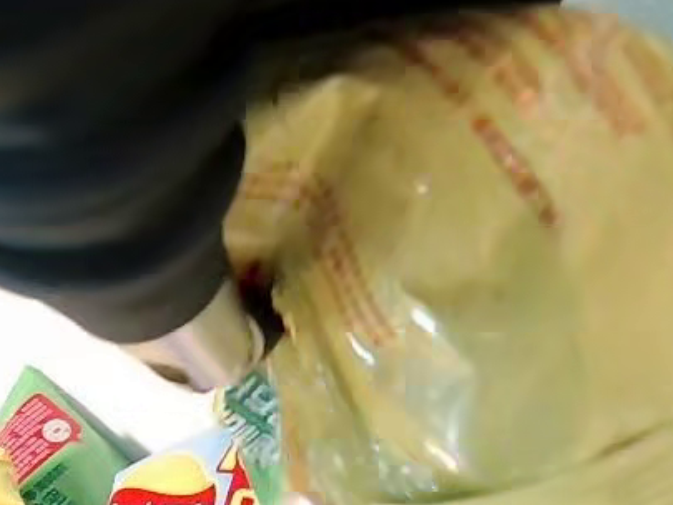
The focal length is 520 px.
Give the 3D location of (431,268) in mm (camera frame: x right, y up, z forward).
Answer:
(17, -3, 98)

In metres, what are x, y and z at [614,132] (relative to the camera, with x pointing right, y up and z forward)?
(0.051, 0.021, 0.109)

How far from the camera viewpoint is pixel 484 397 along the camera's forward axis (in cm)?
9.7

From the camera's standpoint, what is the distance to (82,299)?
2.64 inches

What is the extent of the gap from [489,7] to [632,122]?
0.036 m

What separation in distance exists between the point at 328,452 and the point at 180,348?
39 mm

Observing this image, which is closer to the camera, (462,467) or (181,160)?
(181,160)

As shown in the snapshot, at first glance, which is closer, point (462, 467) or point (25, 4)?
point (25, 4)

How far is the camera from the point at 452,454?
0.095 metres

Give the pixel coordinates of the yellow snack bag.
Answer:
[549,289]

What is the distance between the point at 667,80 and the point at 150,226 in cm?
10.2

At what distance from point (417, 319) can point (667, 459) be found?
0.176 feet

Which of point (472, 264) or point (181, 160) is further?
point (472, 264)

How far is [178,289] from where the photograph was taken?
7.6 cm

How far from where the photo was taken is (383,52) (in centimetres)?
10.1

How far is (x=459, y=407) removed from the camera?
0.314ft

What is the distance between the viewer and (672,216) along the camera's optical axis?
11.0 cm

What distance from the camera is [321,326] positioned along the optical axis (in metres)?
0.102
